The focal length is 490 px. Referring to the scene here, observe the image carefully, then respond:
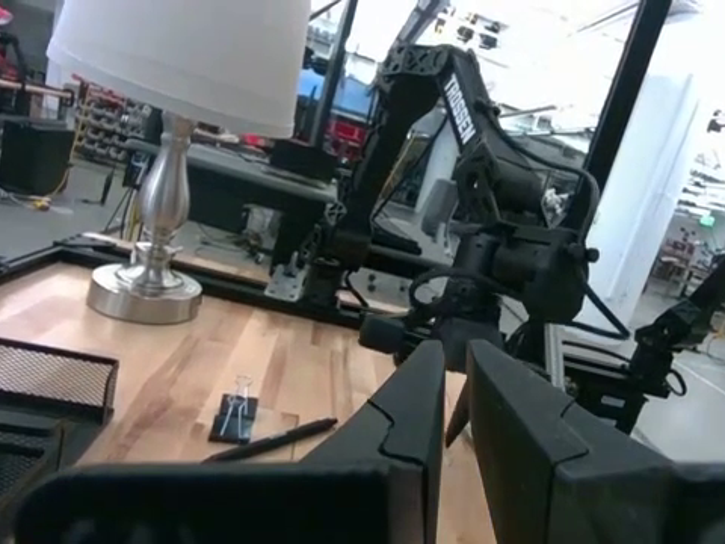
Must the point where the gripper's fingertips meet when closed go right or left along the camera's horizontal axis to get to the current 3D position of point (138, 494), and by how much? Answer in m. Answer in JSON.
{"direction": "left", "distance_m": 0.037}

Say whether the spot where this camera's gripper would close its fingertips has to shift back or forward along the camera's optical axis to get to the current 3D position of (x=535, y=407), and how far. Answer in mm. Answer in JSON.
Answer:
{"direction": "back", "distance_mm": 38}

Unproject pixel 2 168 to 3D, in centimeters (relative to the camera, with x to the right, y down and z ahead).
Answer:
(-262.8, -75.9, 385.9)

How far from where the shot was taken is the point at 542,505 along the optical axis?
0.059 m

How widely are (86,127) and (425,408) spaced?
17.191ft

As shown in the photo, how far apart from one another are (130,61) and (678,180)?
4.353 metres

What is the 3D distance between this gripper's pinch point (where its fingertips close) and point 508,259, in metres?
0.322

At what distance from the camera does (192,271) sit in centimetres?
79.4

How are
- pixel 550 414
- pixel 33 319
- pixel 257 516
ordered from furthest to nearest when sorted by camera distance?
pixel 33 319
pixel 550 414
pixel 257 516

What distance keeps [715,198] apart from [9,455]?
5322mm

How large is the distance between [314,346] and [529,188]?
0.364m

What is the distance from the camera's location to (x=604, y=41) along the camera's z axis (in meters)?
4.505

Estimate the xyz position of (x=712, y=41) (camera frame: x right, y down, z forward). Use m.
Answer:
(2.777, -1.836, 3.604)

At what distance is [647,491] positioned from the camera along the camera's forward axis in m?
0.037

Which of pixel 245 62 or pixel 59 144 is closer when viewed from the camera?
pixel 245 62

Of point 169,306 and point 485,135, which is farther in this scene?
point 169,306

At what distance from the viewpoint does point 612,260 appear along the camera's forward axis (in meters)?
4.005

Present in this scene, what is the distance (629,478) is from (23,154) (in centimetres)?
465.9

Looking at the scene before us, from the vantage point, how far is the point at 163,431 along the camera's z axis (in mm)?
422

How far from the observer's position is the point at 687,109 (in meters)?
3.652

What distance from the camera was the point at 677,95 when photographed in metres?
3.677

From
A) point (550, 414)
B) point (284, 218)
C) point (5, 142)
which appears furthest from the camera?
point (5, 142)

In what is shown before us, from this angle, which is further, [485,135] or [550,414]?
[485,135]

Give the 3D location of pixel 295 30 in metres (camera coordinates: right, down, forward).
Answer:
(-0.071, -0.260, 0.537)

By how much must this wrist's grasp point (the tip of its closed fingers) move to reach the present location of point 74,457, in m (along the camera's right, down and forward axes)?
(-0.226, 0.113, 0.261)

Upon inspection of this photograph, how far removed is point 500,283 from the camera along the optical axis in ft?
1.343

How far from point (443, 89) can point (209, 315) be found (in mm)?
416
